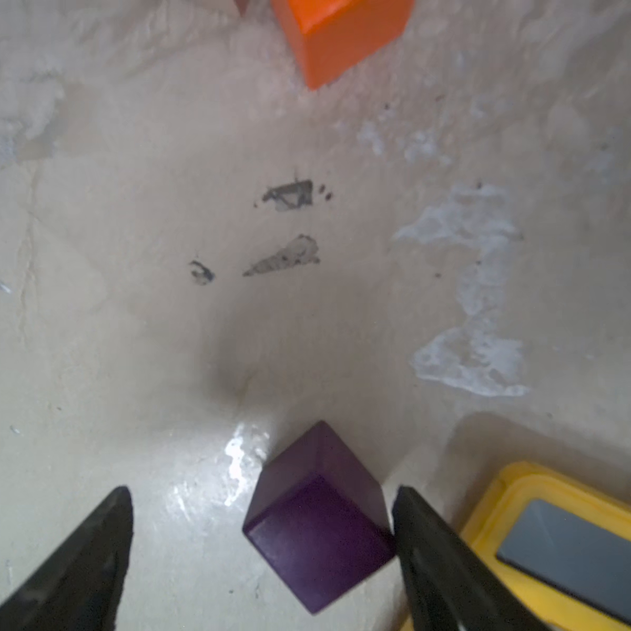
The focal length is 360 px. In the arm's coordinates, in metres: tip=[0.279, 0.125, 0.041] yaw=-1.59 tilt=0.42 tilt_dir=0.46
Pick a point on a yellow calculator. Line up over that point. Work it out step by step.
Yellow calculator: at (490, 492)
Spot straight below the gripper: (266, 515)
Offset right in the picture ≈ 0.062 m
Offset up in the picture ≈ 0.003 m
Picture right, in the arm's axes = (cos(yaw), sin(yaw)) = (cos(-1.59), sin(-1.59)) = (-0.019, -1.000)
Picture up, in the arm's axes = (-sin(yaw), cos(yaw)) = (1.000, -0.019)
Move = offset right × picture right + offset up × picture up = 0.062 × (-0.019, -1.000) + 0.003 × (1.000, -0.019) = (0.002, -0.062) m
Target = tip + move = (0.279, 0.125) + (0.002, -0.062) = (0.281, 0.063) m
Distance to move = √(0.002² + (-0.062)²) = 0.062 m
Lined up to begin with (within 0.02 m)? 0.062 ≥ 0.02, so no
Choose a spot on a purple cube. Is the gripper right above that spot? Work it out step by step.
Purple cube: at (317, 512)
Spot straight below the gripper: (266, 515)
Offset right in the picture ≈ 0.014 m
Offset up in the picture ≈ 0.002 m
Picture right, in the arm's axes = (cos(yaw), sin(yaw)) = (cos(-1.59), sin(-1.59)) = (-0.019, -1.000)
Picture up, in the arm's axes = (-sin(yaw), cos(yaw)) = (1.000, -0.019)
Move = offset right × picture right + offset up × picture up = 0.014 × (-0.019, -1.000) + 0.002 × (1.000, -0.019) = (0.002, -0.014) m
Target = tip + move = (0.279, 0.125) + (0.002, -0.014) = (0.281, 0.111) m
Distance to move = √(0.002² + (-0.014)²) = 0.014 m
Lined up (within 0.02 m)? 0.014 < 0.02, so yes
